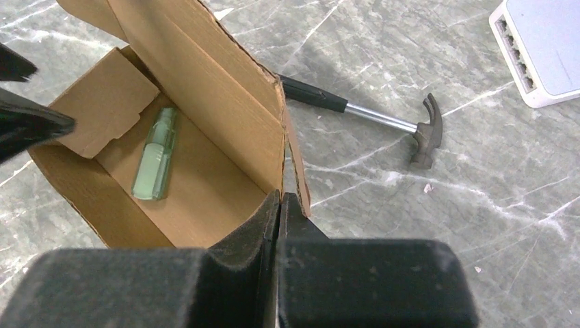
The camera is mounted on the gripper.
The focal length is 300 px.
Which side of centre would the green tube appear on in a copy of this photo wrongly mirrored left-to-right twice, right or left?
left
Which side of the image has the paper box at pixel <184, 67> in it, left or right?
left
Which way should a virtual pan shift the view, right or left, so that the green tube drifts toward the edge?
right
